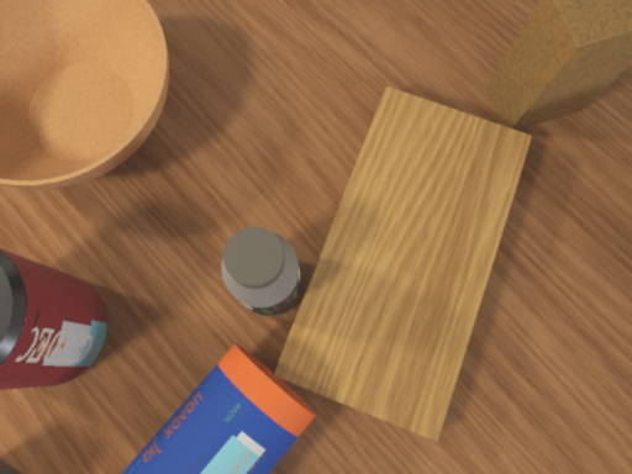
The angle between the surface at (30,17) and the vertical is 33°.
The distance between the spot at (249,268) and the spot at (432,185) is 148 millimetres.
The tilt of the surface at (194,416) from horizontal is 38°.
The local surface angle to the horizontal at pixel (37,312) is 90°.
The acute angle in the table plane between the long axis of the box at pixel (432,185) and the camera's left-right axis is 69°.
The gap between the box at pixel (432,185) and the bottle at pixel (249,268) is 4 millimetres.
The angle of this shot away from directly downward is 14°.
